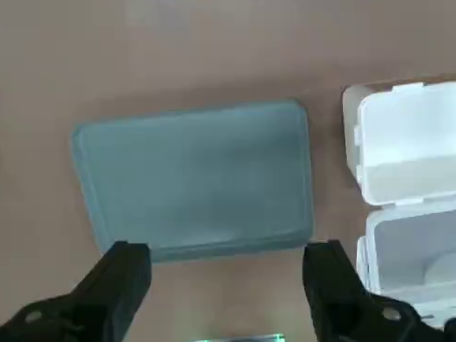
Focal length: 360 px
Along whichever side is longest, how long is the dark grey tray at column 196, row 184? 13.9in
